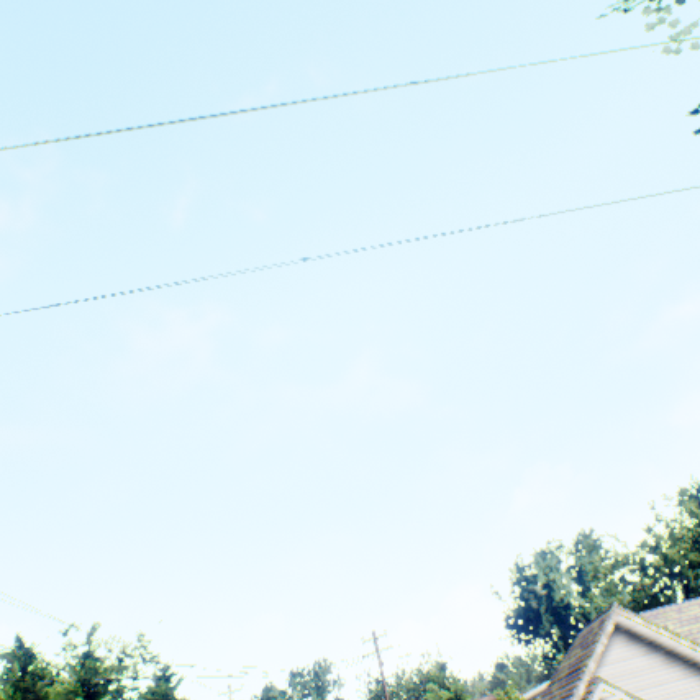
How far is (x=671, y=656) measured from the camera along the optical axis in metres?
23.3

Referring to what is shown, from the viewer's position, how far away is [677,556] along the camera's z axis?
69997mm

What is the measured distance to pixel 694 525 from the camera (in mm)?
71730

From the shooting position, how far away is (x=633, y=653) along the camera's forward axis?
23477 millimetres

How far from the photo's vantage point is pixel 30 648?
71.5 feet

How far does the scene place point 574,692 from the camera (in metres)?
22.4

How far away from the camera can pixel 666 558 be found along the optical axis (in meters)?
71.5

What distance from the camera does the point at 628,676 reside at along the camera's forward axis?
2299cm

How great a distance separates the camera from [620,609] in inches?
951
